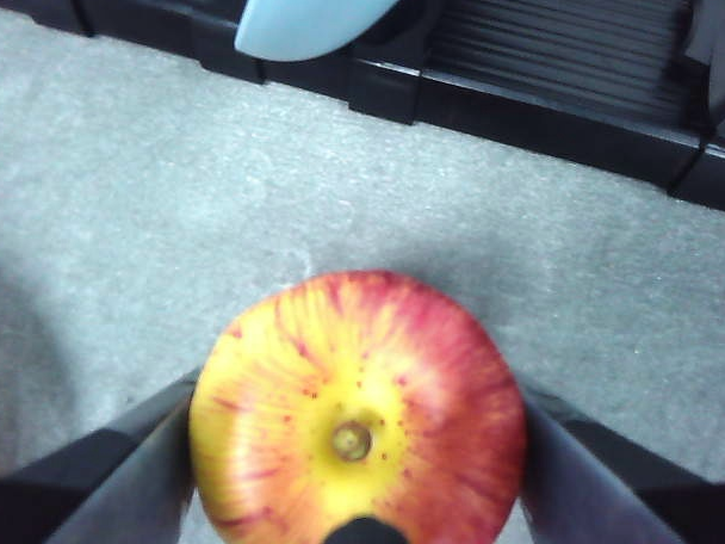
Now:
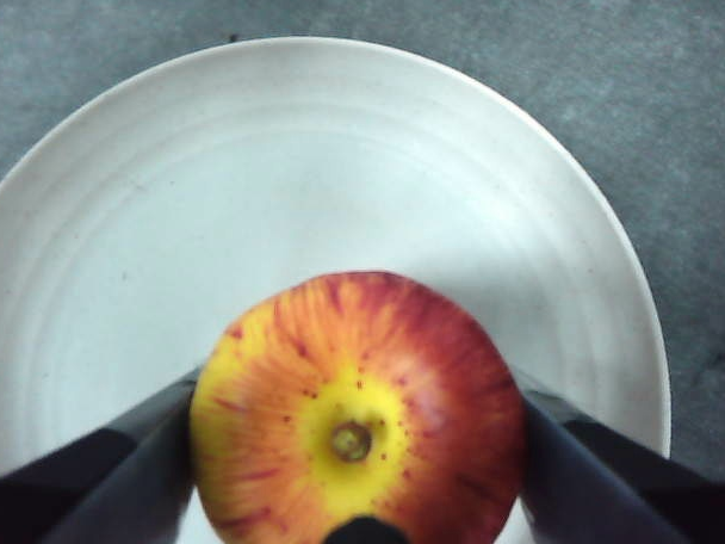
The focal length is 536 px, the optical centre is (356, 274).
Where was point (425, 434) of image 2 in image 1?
moved
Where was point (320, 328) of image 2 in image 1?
moved
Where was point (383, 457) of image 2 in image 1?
moved
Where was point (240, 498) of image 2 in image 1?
moved
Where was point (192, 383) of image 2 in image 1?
on the gripper
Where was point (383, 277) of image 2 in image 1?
moved
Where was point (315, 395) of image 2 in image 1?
moved
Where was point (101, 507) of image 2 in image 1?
on the gripper
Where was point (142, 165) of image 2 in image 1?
out of view
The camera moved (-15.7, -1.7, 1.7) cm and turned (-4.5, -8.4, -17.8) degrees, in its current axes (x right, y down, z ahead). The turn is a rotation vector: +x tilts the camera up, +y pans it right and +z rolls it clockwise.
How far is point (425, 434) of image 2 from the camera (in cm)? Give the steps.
Match in image 1: it moved, so can't triangulate
Depth ≈ 9.5 cm
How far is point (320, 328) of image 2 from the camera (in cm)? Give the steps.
Match in image 1: it moved, so can't triangulate
Depth ≈ 9.9 cm
